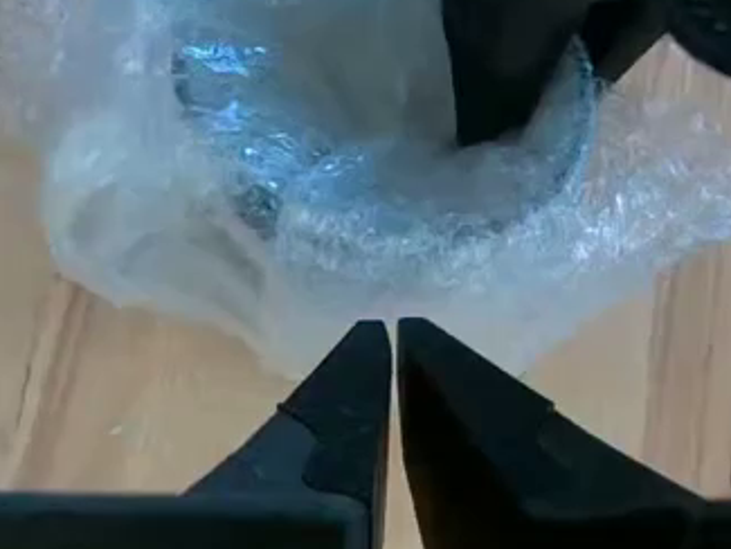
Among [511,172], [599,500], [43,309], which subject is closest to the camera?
[599,500]

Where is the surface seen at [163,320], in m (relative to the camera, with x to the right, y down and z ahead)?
(-0.077, 0.017, 0.270)

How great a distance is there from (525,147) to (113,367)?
18.7cm

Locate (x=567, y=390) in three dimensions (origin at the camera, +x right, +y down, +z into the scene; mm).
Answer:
(72, 41, 272)

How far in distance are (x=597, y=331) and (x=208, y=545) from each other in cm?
25.9

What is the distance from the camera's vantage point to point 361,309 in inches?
5.45

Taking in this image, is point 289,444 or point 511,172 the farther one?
point 511,172

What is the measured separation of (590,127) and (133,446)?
0.648 feet

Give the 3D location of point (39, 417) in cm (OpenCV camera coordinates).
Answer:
(-12.0, 5.3, 26.2)

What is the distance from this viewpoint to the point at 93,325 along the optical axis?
0.269 metres

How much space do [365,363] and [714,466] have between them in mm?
226

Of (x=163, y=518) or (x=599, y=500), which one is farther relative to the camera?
(x=599, y=500)

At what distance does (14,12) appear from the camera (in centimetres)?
29.0

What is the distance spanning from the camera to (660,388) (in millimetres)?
274

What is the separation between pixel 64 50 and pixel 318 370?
0.256 metres

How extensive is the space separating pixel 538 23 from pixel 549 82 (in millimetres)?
17

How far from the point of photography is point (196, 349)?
269mm

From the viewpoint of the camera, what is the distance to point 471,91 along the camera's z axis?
0.139 metres

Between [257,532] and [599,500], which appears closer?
[257,532]

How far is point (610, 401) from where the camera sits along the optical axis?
0.894ft

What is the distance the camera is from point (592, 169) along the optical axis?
141mm

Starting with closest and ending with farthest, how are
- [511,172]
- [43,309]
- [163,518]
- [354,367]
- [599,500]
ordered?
1. [163,518]
2. [599,500]
3. [354,367]
4. [511,172]
5. [43,309]

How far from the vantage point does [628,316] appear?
27.8cm
